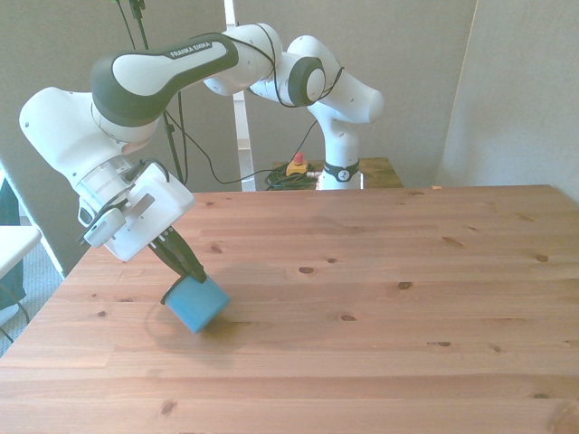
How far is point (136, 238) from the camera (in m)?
0.54
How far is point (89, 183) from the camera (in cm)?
48.2
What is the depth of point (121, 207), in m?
0.50
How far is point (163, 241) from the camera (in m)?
0.53
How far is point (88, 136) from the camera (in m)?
0.49
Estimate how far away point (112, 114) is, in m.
0.46
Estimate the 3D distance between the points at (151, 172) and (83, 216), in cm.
15.1
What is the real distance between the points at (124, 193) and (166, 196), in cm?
8.0
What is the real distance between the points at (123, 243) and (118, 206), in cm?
8.3
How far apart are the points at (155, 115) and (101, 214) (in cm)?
18.2
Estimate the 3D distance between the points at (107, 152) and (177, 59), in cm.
16.8
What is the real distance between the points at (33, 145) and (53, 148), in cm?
3.5
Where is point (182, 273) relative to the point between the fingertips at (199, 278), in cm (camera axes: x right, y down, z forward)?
-2.5, -1.0, -1.0
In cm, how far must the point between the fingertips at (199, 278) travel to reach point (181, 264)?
4.0
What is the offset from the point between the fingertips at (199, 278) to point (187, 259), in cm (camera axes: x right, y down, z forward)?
-1.3, -3.3, -2.0
